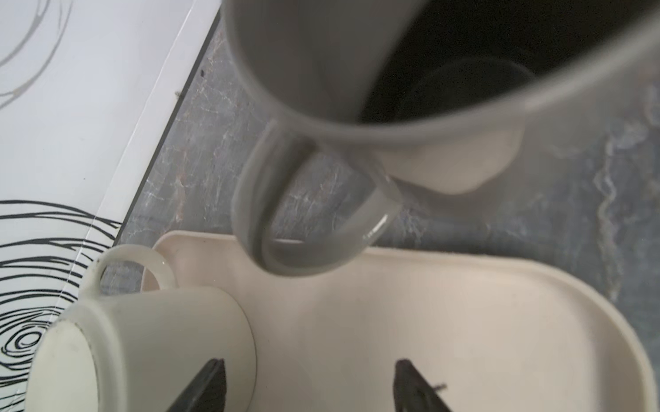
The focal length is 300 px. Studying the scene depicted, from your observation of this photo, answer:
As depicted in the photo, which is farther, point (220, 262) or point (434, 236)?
point (220, 262)

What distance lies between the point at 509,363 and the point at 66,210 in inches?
13.94

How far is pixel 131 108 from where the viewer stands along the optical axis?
0.263 m

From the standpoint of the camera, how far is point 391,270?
147 mm

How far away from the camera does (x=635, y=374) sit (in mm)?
103

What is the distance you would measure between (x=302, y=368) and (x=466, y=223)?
11.0 centimetres

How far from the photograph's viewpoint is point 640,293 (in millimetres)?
112

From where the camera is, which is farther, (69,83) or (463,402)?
(69,83)

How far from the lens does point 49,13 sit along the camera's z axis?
0.650 ft

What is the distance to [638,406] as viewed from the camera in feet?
0.336

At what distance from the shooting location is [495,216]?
0.438ft

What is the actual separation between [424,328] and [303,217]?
8.4cm

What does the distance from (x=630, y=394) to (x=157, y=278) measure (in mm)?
233

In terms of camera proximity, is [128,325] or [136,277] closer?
[128,325]

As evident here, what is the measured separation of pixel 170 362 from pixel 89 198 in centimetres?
22.9

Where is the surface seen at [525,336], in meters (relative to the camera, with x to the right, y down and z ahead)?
(0.075, 0.047, 0.121)

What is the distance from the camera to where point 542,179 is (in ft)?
0.422

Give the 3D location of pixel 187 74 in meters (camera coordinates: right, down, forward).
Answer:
(-0.140, -0.121, 0.280)

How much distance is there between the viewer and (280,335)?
171mm

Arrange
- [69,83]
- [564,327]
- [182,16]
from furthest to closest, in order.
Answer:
[182,16] > [69,83] > [564,327]

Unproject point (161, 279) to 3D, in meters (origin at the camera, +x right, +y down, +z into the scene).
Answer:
(-0.115, 0.046, 0.194)

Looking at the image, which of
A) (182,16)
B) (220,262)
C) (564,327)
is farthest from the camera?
(182,16)
